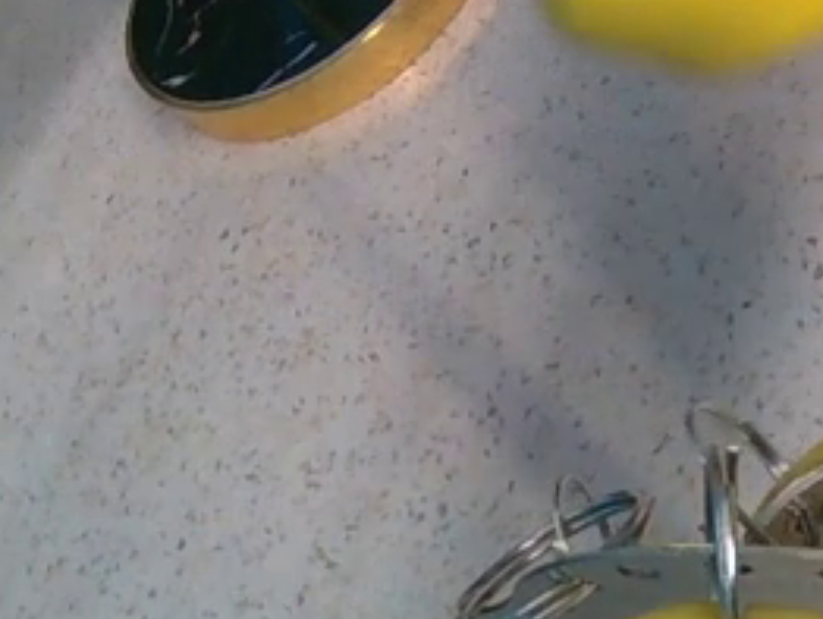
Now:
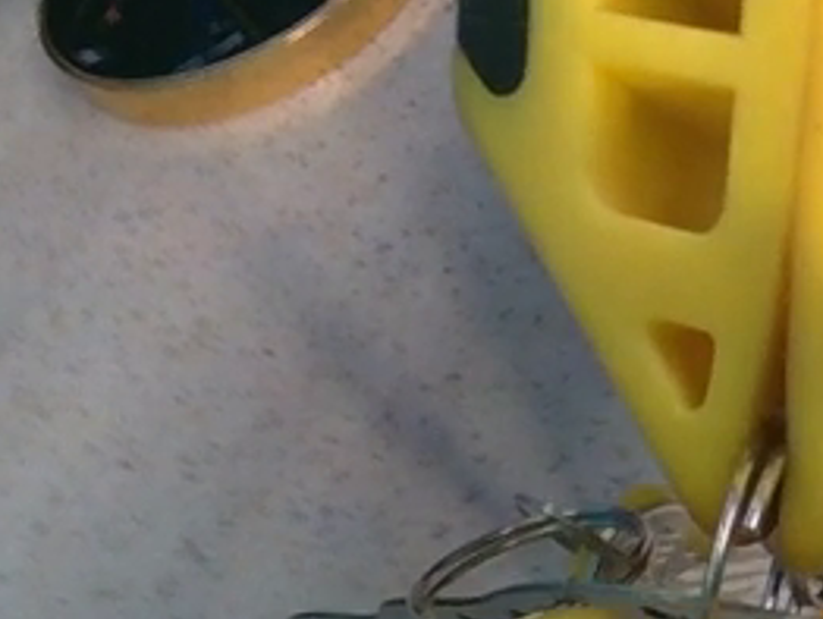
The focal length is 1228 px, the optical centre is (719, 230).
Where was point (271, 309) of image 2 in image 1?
[372, 313]
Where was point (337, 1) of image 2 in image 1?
out of view
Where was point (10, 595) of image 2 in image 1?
[162, 611]
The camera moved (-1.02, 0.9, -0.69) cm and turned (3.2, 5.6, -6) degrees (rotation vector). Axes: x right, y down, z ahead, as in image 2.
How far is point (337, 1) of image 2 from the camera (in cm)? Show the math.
Same point in image 1: out of view, so can't triangulate
Depth by eye: about 41.2 cm
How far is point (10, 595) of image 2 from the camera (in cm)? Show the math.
Same point in image 1: (162, 611)
Lens distortion: too large to triangulate
Depth by eye: about 32.9 cm
